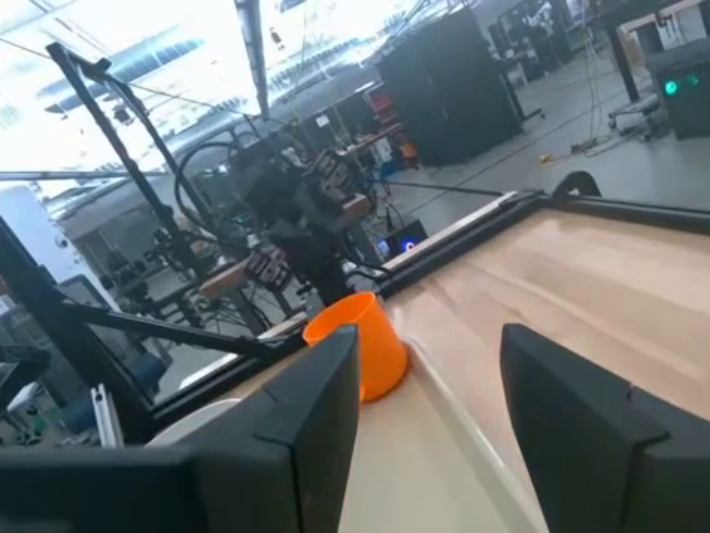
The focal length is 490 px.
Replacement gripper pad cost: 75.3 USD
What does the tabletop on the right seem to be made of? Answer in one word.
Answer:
Wood
What's the range from the camera to the tall dark cabinet at pixel (439, 90)?
Answer:
4.92 metres
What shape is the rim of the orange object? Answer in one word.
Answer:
Round
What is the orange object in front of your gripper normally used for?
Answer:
It looks like a cup, which is normally used for holding drinks.
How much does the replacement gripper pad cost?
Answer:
The replacement gripper pad costs 75.3 USD.
